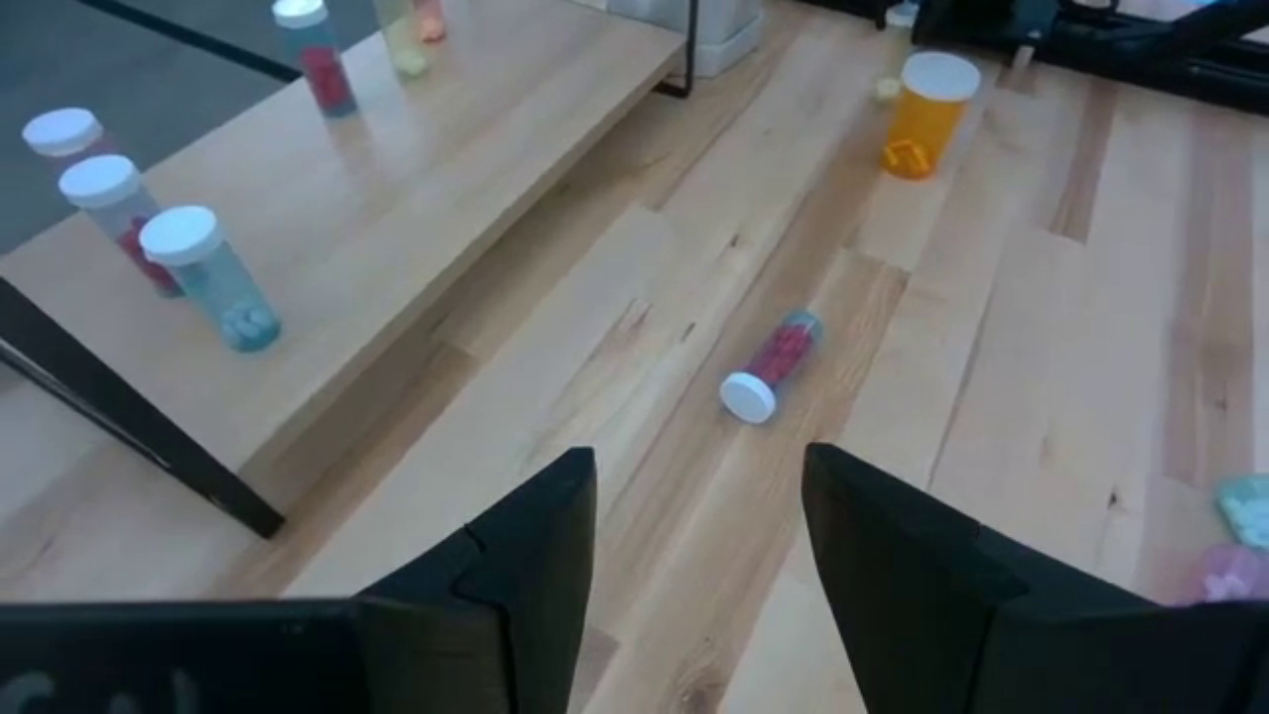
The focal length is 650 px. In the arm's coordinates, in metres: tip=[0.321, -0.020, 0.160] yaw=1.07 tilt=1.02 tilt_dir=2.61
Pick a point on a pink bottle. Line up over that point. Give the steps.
Pink bottle: pixel (776, 361)
Going straight down, the gripper lands at: (648, 694)
Error right in the picture ≈ 0.064 m
Error up in the picture ≈ 0.144 m
Picture right, in the arm's axes = (cos(yaw), sin(yaw)) = (cos(1.07), sin(1.07)) = (0.480, 0.877)
Picture up, in the arm's axes = (-sin(yaw), cos(yaw)) = (-0.877, 0.480)
Move = error right × picture right + error up × picture up = 0.064 × (0.480, 0.877) + 0.144 × (-0.877, 0.480) = (-0.096, 0.125) m
New position = tip + move = (0.321, -0.020) + (-0.096, 0.125) = (0.225, 0.105) m
Distance to move = √((-0.096)² + 0.125²) = 0.158 m
Lined up to begin with (within 0.02 m)? 0.158 ≥ 0.02, so no
